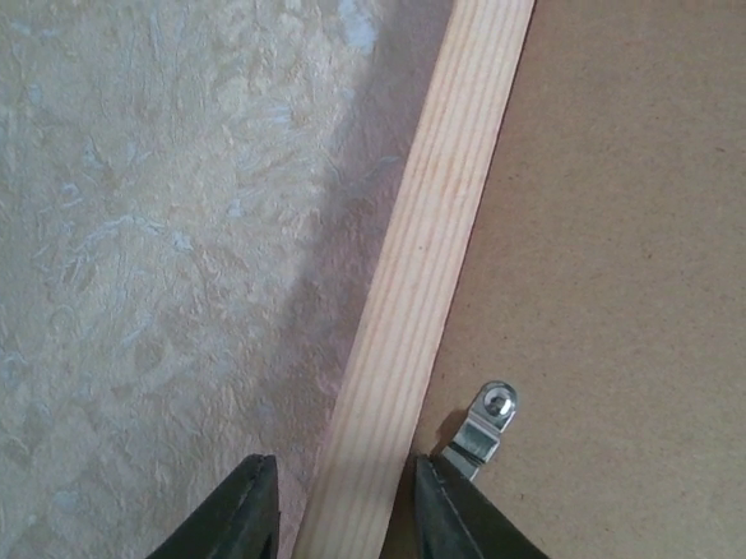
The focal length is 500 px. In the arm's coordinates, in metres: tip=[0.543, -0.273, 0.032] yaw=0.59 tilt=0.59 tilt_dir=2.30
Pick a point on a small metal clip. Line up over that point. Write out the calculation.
Small metal clip: at (492, 409)
Where the gripper would land: (346, 484)
Error right in the picture: about 0.029 m
Error up in the picture: about 0.013 m
Picture right, in the arm's axes = (cos(yaw), sin(yaw)) = (cos(0.59), sin(0.59)) = (0.831, 0.556)
Picture up, in the arm's axes = (-sin(yaw), cos(yaw)) = (-0.556, 0.831)
Move = error right * picture right + error up * picture up = 0.029 * (0.831, 0.556) + 0.013 * (-0.556, 0.831) = (0.017, 0.027) m
Target = tip + move = (0.543, -0.273) + (0.017, 0.027) = (0.560, -0.246) m
Distance to move = sqrt(0.017^2 + 0.027^2) = 0.032 m
Lined up before the move (within 0.02 m)? 0.032 >= 0.02, so no
